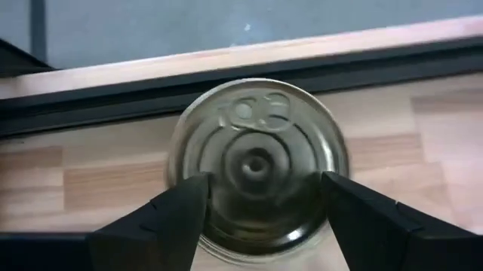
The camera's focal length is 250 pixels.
Q1. Give me the side offset to the round metal tuna can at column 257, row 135, measured from the fingertips. Tell me briefly.
A1. Estimate: 0.3 cm left.

Q2. In the gripper's frame of reference, is the round metal tuna can up or down from the jaws' axis, and how much? Tell me briefly.
A2. Jog 1.6 cm up.

Q3. How far ahead, along the approach direction, is the round metal tuna can from the gripper fingers? Tell me briefly.
A3. Something like 1.4 cm.

